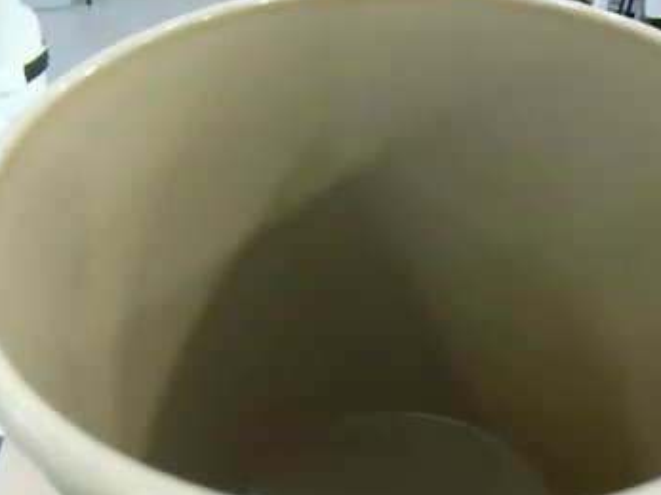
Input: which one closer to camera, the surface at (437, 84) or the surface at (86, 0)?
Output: The surface at (437, 84)
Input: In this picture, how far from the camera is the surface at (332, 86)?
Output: 11.4 cm
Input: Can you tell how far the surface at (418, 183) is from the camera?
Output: 12.4 cm
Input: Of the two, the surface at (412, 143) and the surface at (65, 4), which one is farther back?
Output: The surface at (65, 4)
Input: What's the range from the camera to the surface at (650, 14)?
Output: 198.0 cm
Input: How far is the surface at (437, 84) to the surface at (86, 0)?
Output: 387.9 cm
